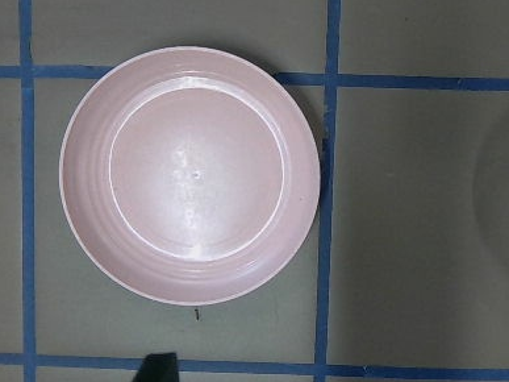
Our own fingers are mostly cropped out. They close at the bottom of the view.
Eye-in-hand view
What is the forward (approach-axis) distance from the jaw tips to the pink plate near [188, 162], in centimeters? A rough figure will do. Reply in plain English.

Ignoring sideways offset, the pink plate near [188, 162] is ahead of the fingertips along the tool axis by 34 cm.

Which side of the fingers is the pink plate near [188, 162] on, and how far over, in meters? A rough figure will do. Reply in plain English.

The left-right offset of the pink plate near [188, 162] with respect to the end effector is 0.12 m left.

